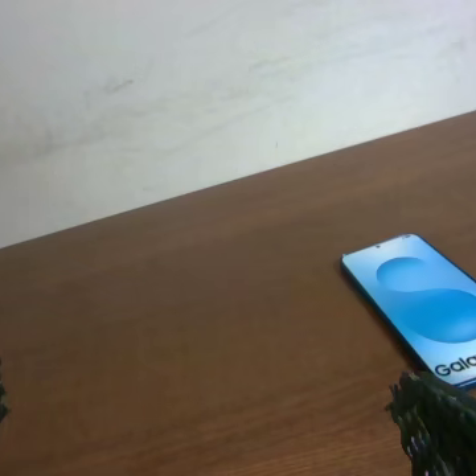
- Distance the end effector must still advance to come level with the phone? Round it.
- 15 cm
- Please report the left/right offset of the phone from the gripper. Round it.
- 17 cm to the right
